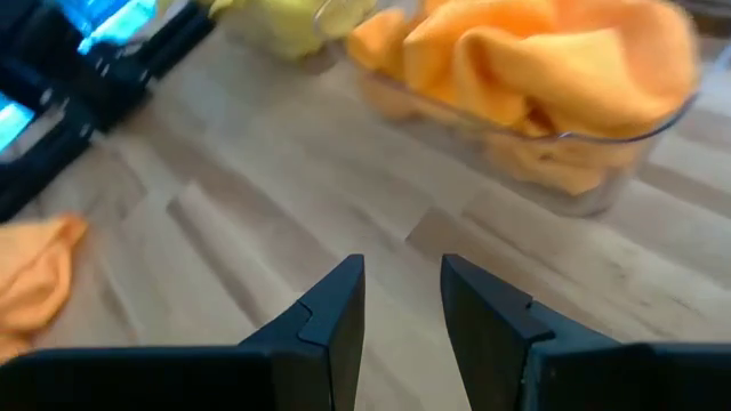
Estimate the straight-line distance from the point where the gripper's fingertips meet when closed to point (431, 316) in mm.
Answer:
171

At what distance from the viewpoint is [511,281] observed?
25.9 cm

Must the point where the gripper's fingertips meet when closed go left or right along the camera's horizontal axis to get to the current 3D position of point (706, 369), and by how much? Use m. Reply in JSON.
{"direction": "right", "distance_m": 0.021}

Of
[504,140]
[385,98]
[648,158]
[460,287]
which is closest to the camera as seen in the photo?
[460,287]

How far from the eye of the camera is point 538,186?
0.929 feet

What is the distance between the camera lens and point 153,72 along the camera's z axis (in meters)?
0.54

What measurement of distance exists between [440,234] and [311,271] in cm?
11.3

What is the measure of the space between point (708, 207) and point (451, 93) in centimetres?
18.3

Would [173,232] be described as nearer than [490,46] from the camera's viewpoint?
No

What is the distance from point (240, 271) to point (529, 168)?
0.26 metres

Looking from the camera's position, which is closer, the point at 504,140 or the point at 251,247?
the point at 504,140

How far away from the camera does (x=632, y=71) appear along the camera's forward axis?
0.658 ft

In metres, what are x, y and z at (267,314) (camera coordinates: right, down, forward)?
(-0.087, 0.090, 0.310)

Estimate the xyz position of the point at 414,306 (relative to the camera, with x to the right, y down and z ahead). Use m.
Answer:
(0.031, 0.073, 0.273)

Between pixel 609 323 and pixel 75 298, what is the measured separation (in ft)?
1.62

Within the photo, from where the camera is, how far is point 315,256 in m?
0.32

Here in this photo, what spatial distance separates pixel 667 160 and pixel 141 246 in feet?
1.59

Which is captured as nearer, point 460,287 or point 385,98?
point 460,287

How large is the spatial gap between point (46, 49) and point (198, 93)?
0.17m

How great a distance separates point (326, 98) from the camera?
1.342 ft

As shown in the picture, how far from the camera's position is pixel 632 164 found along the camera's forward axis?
26.8 centimetres

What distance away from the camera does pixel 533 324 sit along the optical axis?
0.07 meters

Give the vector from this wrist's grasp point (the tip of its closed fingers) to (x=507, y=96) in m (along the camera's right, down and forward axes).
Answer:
(0.073, -0.086, 0.118)

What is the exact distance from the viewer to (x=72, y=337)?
1.213ft

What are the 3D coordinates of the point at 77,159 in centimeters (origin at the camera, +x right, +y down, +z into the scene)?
(-42.1, -6.8, 52.3)

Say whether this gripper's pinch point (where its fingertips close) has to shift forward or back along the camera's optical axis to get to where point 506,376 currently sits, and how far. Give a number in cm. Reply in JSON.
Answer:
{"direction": "back", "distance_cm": 4.3}

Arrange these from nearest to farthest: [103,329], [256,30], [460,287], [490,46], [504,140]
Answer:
[460,287] < [490,46] < [504,140] < [103,329] < [256,30]
